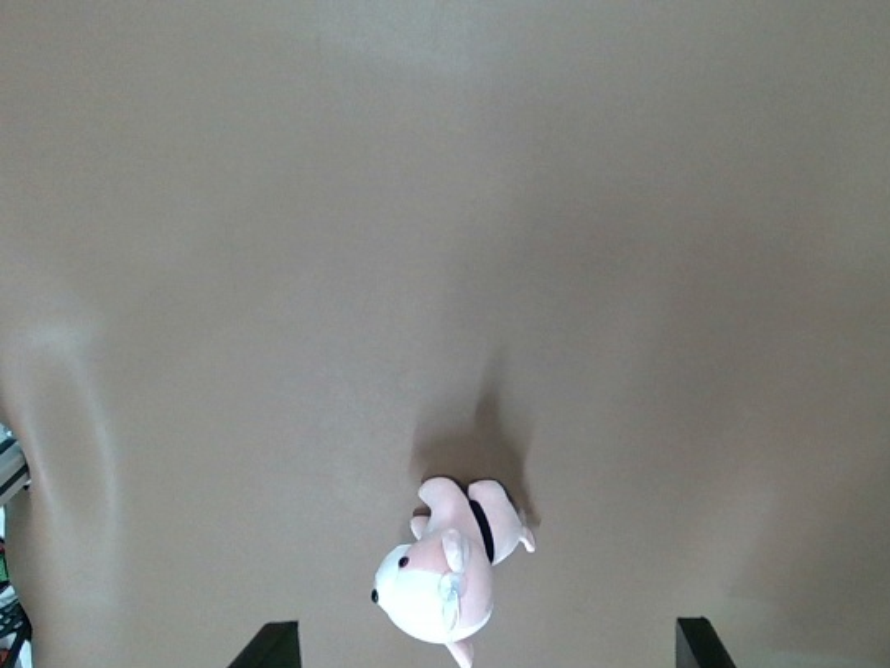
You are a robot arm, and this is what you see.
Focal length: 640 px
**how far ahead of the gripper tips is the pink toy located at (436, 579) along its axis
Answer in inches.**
Something like 16 inches.

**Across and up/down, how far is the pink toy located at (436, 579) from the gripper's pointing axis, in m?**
Move 0.07 metres to the left and 0.15 metres down.

